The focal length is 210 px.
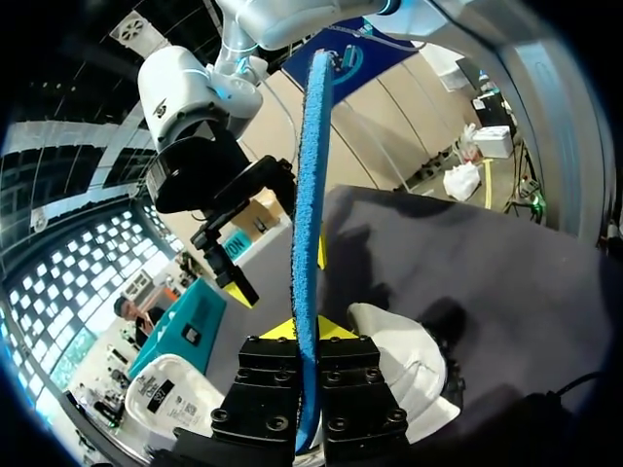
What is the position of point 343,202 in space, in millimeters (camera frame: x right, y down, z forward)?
(113, -121, 684)

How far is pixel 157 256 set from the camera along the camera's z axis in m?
5.580

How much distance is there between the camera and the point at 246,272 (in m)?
0.829

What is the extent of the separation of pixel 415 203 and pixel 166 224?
9.045 ft

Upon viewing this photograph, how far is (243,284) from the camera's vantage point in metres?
0.208

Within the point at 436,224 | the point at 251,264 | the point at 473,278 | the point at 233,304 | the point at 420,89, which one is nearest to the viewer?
the point at 473,278

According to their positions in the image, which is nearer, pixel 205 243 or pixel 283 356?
pixel 283 356

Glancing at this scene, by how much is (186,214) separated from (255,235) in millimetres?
1267

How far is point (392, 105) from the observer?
177.9 centimetres

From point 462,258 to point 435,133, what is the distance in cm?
253.2

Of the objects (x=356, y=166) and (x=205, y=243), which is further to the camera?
(x=356, y=166)

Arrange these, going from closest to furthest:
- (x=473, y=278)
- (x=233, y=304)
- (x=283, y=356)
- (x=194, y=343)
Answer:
(x=283, y=356), (x=473, y=278), (x=194, y=343), (x=233, y=304)

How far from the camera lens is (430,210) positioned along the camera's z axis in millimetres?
320

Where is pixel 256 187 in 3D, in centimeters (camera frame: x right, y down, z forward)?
(-4.8, -4.6, 17.7)

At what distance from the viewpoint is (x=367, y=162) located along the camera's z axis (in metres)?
2.001

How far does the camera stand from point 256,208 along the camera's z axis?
1.440m

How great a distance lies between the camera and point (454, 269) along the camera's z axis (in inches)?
7.94

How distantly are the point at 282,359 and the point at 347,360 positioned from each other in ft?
0.083

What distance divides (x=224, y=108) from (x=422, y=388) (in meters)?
0.301

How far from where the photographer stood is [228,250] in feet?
5.149

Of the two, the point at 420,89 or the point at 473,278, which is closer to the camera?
the point at 473,278

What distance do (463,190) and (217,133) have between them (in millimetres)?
1757

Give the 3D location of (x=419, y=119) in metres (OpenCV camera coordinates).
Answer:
(1.263, -1.382, 1.844)
